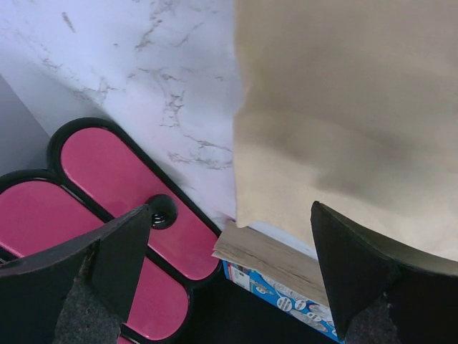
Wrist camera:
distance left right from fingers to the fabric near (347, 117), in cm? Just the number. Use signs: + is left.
-5.0

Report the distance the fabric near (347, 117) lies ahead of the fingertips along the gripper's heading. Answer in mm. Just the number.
11

